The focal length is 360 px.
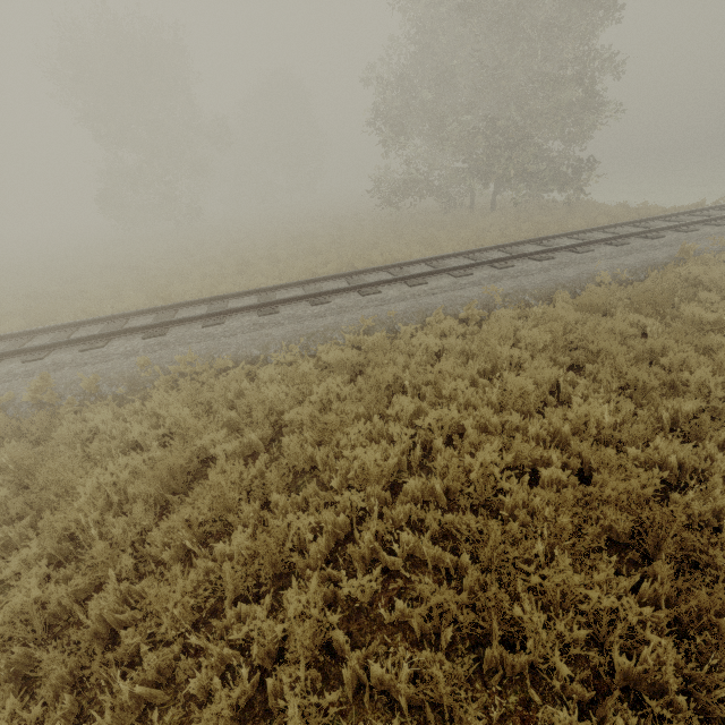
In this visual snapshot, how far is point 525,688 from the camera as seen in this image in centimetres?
285

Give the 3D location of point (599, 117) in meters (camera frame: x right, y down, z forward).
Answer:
(12.09, -12.50, 18.47)

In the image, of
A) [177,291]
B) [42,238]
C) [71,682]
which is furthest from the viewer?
[42,238]

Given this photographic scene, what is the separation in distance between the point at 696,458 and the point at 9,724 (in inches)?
268

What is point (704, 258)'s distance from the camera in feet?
32.7

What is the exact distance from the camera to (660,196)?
2525 centimetres

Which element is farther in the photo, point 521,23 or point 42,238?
point 42,238

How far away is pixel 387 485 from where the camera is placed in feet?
15.1

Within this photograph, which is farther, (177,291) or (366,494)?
(177,291)

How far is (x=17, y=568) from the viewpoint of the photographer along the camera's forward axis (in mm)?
3941

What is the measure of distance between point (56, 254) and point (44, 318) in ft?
74.8

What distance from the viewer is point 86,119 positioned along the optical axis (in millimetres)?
26375

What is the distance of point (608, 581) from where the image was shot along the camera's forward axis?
10.9 ft

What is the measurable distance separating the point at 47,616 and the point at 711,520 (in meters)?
6.81

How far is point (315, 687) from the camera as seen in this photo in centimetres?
301

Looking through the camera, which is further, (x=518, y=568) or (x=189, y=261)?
(x=189, y=261)

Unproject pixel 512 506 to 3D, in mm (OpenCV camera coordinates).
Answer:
(1679, 1616, 4055)

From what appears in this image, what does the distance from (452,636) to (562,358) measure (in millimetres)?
5115

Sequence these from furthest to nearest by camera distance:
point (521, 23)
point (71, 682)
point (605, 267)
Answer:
point (521, 23), point (605, 267), point (71, 682)

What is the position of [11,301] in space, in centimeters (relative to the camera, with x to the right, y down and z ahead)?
(-1452, -251, 1501)

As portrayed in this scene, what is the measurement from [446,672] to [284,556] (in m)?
1.81
